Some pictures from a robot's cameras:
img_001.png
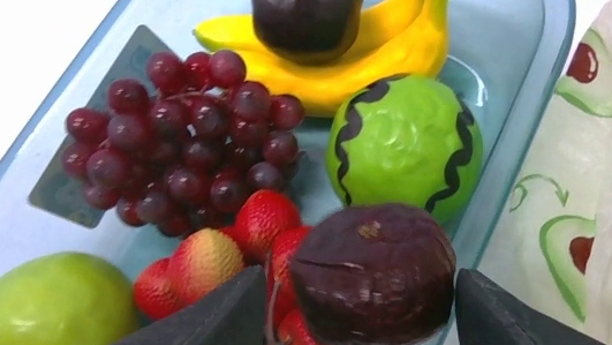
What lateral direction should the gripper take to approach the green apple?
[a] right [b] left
b
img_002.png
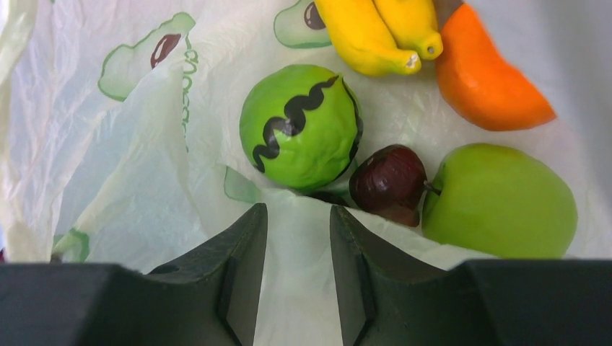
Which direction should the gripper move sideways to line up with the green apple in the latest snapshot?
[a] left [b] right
b
